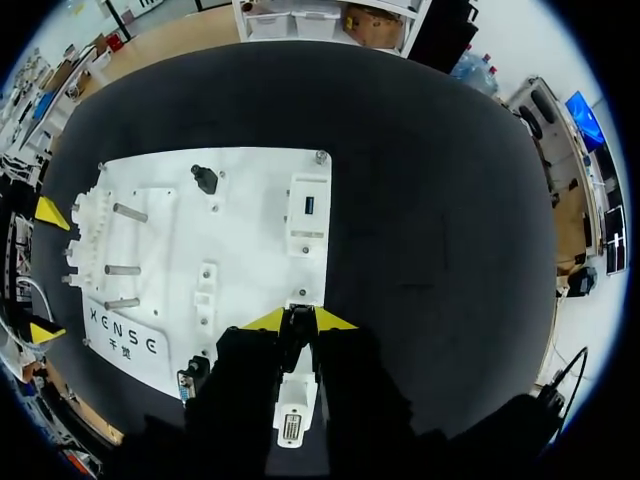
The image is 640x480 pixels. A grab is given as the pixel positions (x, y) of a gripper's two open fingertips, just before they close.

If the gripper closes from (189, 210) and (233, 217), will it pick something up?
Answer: No

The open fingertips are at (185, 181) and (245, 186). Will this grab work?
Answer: Yes

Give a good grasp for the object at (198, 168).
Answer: [[206, 204], [221, 168]]

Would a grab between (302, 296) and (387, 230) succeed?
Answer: No

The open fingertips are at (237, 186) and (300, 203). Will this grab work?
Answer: No

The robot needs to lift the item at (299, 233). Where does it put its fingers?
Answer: [[275, 209], [342, 215]]

